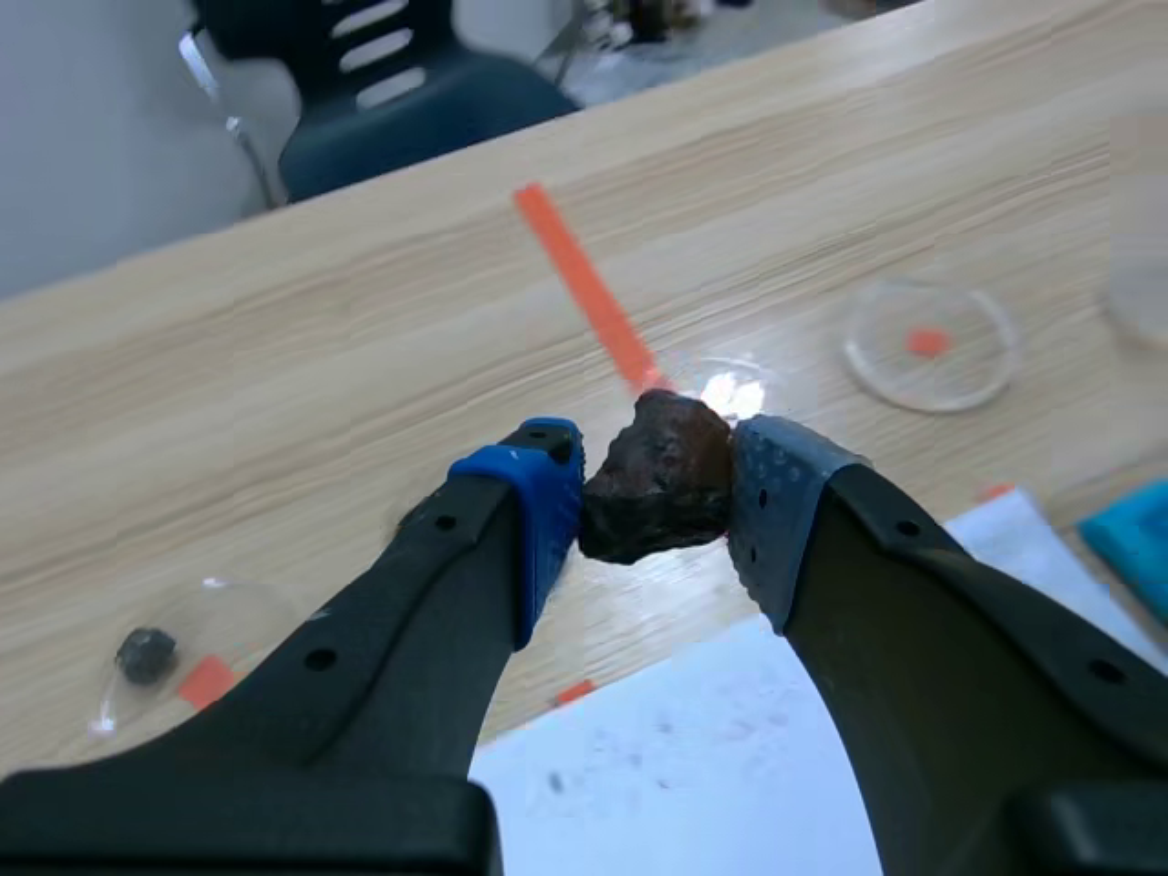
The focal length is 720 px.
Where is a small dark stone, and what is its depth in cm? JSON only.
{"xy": [659, 493], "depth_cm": 13.4}
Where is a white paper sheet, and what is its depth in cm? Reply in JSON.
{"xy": [703, 765], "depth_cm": 28.3}
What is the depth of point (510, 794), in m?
0.28
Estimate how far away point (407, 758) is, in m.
0.08
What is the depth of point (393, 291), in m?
0.44
